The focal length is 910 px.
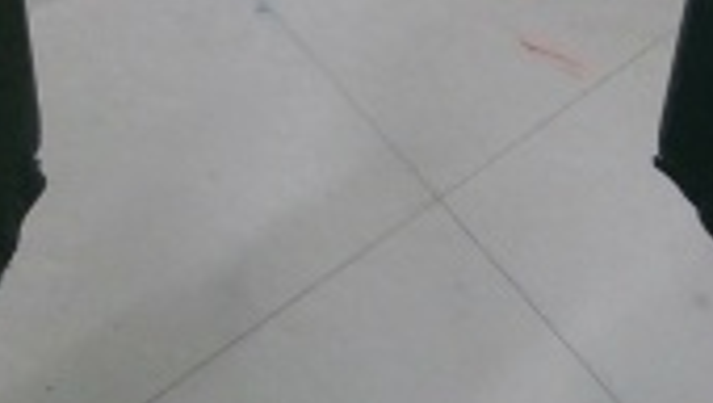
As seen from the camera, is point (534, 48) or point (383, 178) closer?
point (383, 178)

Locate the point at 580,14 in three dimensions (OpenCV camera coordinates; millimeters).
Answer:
(46, -39, 189)

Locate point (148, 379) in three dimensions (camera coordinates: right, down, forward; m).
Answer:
(-0.031, 0.026, 0.139)

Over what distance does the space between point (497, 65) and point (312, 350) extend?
69 mm

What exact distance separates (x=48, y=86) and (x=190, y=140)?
28mm

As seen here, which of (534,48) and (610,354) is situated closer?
(610,354)

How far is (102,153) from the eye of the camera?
15.4 centimetres

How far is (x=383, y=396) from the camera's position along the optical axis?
5.69 inches

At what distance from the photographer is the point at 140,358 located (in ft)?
0.459

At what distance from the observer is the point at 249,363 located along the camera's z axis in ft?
0.468

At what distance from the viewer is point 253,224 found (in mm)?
154

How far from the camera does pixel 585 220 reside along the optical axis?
0.166 meters

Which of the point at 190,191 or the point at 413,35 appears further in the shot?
the point at 413,35

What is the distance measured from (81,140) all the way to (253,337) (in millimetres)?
45

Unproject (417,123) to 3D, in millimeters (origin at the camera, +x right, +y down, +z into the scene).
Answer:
(11, -15, 169)

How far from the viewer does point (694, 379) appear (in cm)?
15.6

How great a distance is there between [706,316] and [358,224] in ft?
0.201

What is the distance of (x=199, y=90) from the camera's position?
0.536 feet

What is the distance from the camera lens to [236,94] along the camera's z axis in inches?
6.47
